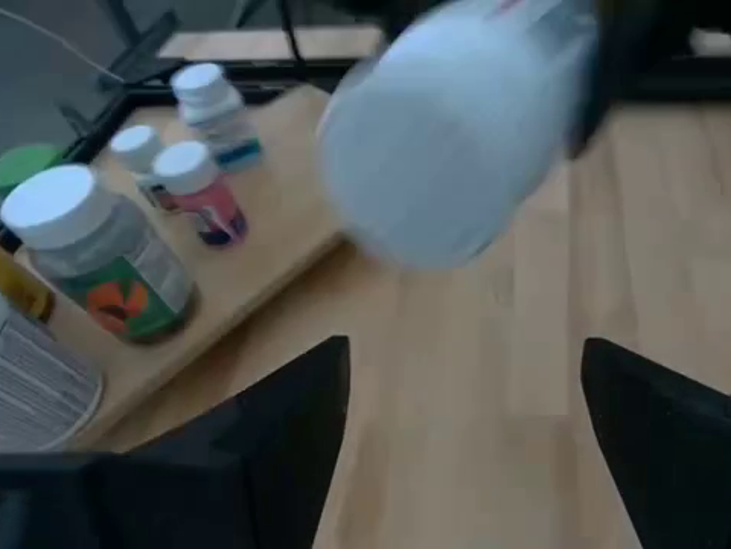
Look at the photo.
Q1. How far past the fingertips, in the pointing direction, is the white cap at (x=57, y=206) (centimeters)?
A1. 15.3 centimeters

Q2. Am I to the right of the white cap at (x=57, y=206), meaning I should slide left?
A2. yes

